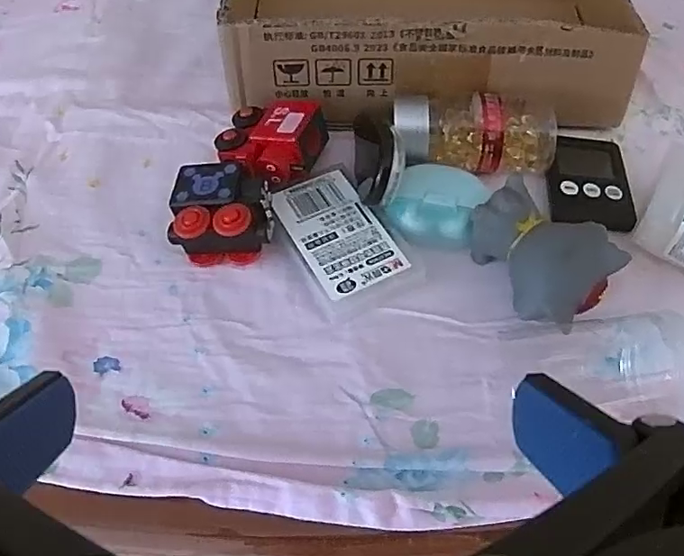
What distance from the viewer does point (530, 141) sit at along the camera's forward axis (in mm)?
352

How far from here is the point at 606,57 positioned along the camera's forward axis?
0.354 meters

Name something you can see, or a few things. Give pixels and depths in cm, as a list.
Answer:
- pink floral cloth (15, 156): 38.0 cm
- grey rubber animal (551, 255): 30.3 cm

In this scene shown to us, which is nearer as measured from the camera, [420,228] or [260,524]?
[260,524]

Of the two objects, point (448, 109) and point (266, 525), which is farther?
point (448, 109)

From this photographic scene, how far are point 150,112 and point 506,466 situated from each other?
0.298 metres

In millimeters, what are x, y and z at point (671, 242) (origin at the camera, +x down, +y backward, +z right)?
(-15, -325, 175)

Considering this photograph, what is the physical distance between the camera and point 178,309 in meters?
0.325

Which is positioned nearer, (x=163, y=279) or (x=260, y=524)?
(x=260, y=524)

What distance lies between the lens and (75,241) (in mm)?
347

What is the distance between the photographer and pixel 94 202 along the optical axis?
36.4 centimetres

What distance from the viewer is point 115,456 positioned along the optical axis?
276 millimetres

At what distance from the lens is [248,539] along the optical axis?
10.24 inches

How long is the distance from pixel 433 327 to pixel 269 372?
0.265 ft

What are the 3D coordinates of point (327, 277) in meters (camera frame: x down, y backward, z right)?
(0.000, -0.327, -0.007)

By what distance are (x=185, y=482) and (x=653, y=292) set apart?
0.253 m

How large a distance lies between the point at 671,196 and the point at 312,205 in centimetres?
19.1

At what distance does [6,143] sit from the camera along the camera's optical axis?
38.8 centimetres
